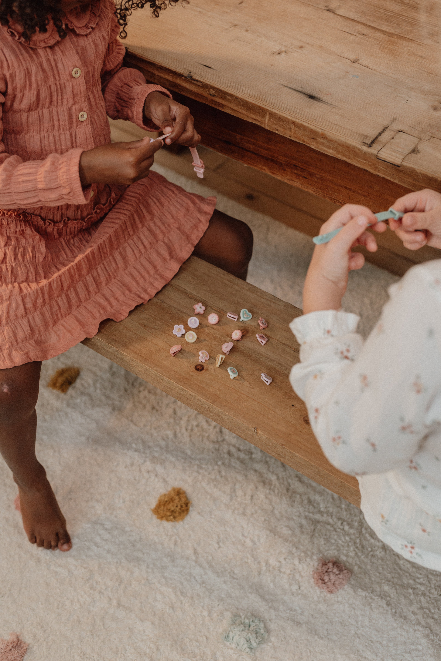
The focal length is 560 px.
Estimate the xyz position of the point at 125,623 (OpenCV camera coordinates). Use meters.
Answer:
(-0.18, 0.56, 1.07)

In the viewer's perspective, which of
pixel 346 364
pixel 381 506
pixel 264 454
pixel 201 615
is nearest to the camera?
pixel 346 364

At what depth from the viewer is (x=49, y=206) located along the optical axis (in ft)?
3.08

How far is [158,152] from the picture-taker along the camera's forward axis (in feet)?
6.18

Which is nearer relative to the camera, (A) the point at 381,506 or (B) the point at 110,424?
(A) the point at 381,506

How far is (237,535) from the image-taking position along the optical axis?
1177mm

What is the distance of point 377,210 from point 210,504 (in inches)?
29.2

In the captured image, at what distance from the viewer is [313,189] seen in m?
1.29

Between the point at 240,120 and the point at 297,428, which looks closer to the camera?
the point at 297,428

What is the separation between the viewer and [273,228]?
5.66 feet

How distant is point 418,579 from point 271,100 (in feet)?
3.18

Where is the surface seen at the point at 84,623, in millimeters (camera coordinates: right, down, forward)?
(-259, 558, 1072)

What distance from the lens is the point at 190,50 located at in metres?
1.14

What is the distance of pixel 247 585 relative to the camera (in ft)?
3.65

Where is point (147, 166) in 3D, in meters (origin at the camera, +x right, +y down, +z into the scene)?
(-0.12, -0.27, 0.93)

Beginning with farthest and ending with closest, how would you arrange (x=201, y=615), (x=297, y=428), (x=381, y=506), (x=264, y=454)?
1. (x=264, y=454)
2. (x=201, y=615)
3. (x=297, y=428)
4. (x=381, y=506)

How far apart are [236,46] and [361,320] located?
2.44 ft

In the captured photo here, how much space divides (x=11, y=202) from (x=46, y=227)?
4.5 inches

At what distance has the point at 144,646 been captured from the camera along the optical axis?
1.04 meters

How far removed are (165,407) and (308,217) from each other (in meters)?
0.76

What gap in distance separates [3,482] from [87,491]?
19cm

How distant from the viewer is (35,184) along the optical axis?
0.89 metres
